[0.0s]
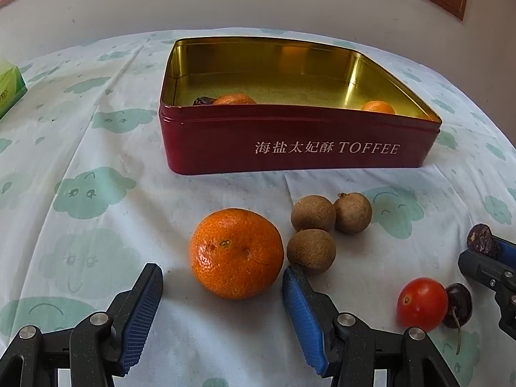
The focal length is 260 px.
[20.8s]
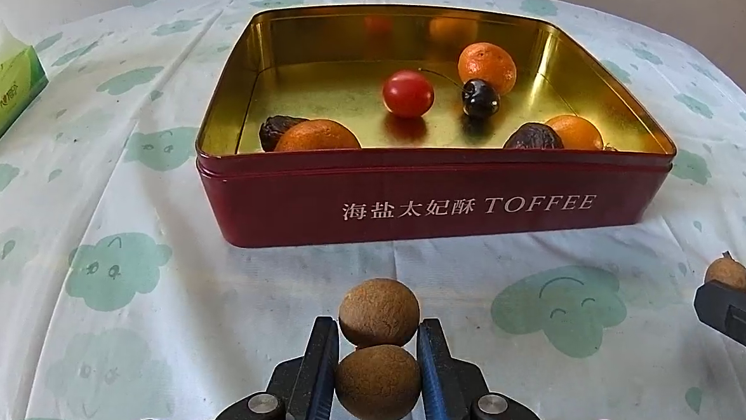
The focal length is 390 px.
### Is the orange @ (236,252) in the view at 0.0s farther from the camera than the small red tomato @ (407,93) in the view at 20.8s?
no

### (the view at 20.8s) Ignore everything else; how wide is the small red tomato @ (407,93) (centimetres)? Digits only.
3.1

